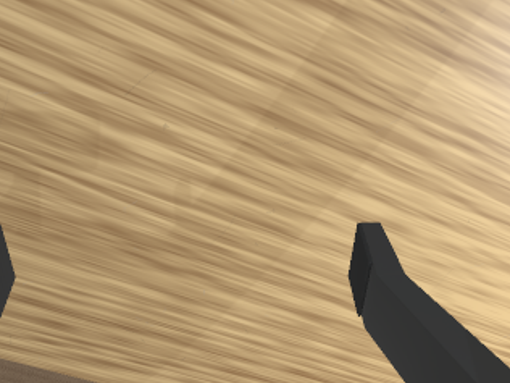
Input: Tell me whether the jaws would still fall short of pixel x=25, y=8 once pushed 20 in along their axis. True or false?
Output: False.
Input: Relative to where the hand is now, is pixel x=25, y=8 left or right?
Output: left
